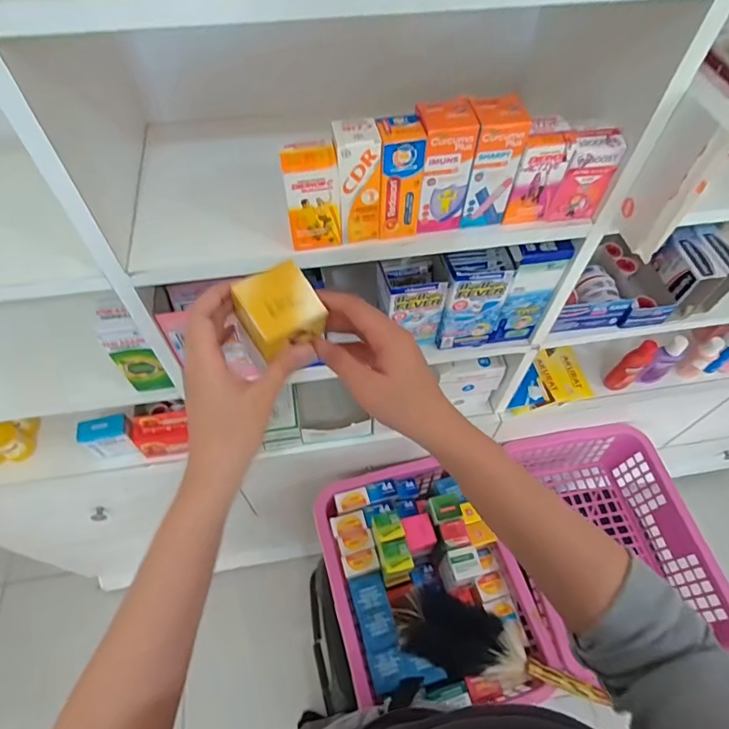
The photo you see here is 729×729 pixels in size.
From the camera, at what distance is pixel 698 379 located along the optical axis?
89.5cm

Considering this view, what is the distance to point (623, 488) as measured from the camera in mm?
1003

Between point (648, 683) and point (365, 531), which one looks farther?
point (365, 531)

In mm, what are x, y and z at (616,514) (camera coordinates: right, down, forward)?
(524, 312, 990)

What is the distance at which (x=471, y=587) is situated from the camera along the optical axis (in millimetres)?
819

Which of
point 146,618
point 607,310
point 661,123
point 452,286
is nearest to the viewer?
point 146,618

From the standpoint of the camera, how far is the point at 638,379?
87.8 cm

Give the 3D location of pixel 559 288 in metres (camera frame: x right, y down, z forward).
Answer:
(0.242, -0.094, 0.593)

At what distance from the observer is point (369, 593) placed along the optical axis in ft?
2.592

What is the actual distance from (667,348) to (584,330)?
25.7cm

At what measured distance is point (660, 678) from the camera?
297 mm

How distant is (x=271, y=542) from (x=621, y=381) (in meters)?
0.947

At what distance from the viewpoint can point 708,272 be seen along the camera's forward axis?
24.90 inches

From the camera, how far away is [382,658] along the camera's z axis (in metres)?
0.747

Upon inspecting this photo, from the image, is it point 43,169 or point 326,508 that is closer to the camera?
point 43,169

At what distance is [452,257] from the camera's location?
1.898ft

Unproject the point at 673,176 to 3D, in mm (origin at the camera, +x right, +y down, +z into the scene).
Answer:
(269, -164, 415)

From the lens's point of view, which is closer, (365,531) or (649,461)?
(365,531)

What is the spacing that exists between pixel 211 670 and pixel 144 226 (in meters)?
1.176

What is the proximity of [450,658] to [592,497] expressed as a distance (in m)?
0.472

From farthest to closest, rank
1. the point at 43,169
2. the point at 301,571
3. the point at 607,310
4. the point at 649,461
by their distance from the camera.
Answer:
the point at 301,571
the point at 649,461
the point at 607,310
the point at 43,169

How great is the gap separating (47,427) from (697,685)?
0.921 metres

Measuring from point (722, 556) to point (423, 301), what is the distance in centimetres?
171.7
